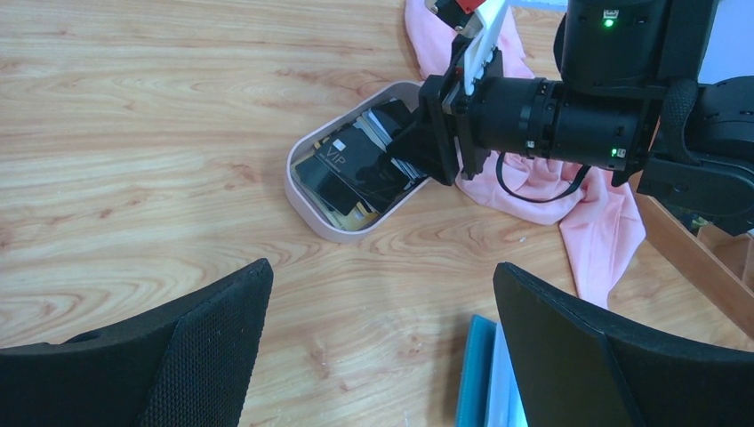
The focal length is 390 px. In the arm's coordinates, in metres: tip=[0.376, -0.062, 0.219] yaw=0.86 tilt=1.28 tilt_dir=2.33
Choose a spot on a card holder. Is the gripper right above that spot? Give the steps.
Card holder: pixel (401, 91)
Spot straight below the gripper: (304, 324)
Offset right in the image ~ 0.073 m
Offset up in the image ~ 0.242 m
Image right, in the arm's axes = (cos(yaw), sin(yaw)) = (cos(0.86), sin(0.86)) = (0.652, 0.758)
Image up, in the arm's axes = (-sin(yaw), cos(yaw)) = (-0.758, 0.652)
Move = offset right * image right + offset up * image up = 0.073 * (0.652, 0.758) + 0.242 * (-0.758, 0.652) = (-0.136, 0.213) m
New position = tip + move = (0.376, -0.062) + (-0.136, 0.213) = (0.240, 0.151) m
Length of the move = sqrt((-0.136)**2 + 0.213**2) = 0.253 m
Lined up (within 0.02 m)? 0.253 >= 0.02, so no
